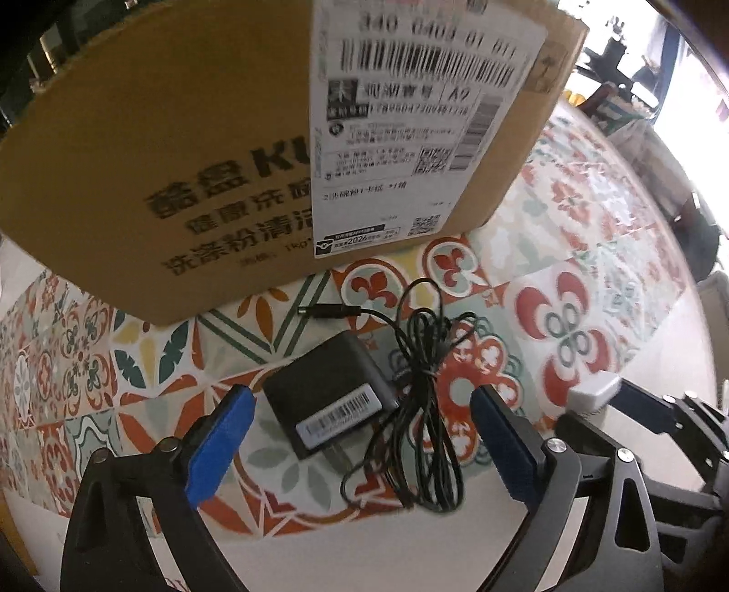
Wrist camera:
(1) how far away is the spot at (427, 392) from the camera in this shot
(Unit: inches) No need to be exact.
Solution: 5
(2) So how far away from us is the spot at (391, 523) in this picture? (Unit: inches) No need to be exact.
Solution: 5
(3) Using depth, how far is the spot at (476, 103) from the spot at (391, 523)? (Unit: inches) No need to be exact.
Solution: 8
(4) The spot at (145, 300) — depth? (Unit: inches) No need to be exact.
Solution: 4
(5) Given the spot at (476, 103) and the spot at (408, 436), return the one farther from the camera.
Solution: spot at (408, 436)
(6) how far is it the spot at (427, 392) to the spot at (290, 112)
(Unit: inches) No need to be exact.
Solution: 5
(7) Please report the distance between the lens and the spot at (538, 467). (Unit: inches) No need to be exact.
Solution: 2
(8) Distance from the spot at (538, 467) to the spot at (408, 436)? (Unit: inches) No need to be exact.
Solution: 3
